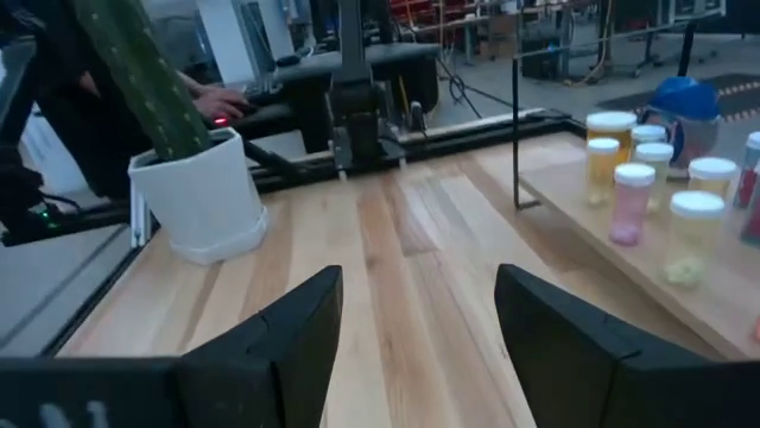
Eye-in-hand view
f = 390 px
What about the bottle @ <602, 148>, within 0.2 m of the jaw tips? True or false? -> False.
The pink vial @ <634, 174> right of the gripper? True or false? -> True.
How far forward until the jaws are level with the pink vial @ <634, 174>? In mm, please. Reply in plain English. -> In the pointing direction, the distance still to close between the jaws and the pink vial @ <634, 174> is 186 mm.
